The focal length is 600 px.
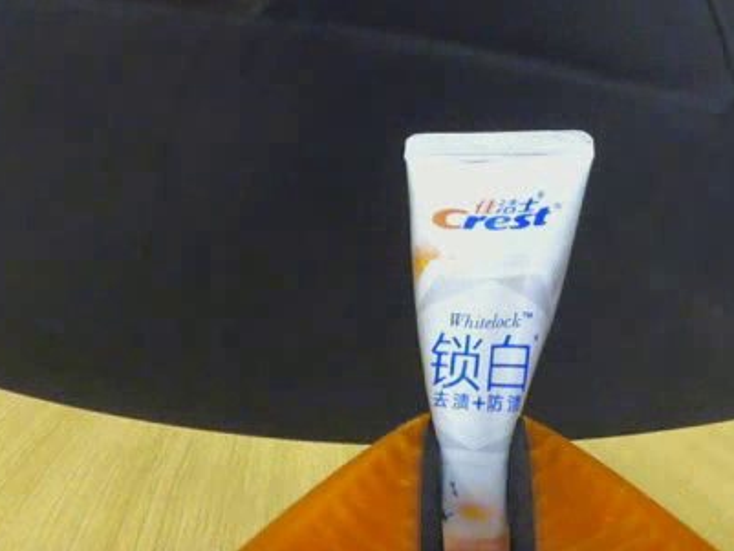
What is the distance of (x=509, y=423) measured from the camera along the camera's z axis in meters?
0.13

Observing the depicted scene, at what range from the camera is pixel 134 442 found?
0.41m

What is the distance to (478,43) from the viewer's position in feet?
1.06

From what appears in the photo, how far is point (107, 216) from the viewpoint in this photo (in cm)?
35.3

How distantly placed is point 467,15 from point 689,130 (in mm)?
186

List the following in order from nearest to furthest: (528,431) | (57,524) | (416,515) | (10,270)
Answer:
1. (416,515)
2. (528,431)
3. (57,524)
4. (10,270)

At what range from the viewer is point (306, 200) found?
358mm

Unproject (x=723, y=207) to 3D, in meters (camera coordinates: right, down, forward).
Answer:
(0.269, -0.050, 0.383)

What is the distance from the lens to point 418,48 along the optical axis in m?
0.32

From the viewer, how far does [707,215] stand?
1.261ft

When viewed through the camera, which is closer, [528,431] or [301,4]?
[528,431]

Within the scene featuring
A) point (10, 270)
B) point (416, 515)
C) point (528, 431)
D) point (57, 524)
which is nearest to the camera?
point (416, 515)

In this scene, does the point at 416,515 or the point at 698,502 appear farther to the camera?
the point at 698,502

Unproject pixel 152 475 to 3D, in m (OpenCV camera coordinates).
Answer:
(-0.153, 0.163, 0.374)

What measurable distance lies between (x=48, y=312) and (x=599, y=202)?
398 mm

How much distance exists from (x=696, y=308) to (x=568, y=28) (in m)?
0.27

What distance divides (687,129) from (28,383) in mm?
539

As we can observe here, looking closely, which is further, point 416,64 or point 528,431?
point 416,64

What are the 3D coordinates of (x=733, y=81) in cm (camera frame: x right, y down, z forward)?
(26.3, -15.2, 34.1)

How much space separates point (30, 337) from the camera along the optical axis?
0.39 metres

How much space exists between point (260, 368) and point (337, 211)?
140 mm

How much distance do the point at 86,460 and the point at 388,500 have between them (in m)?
0.35

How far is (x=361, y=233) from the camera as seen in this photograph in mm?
369
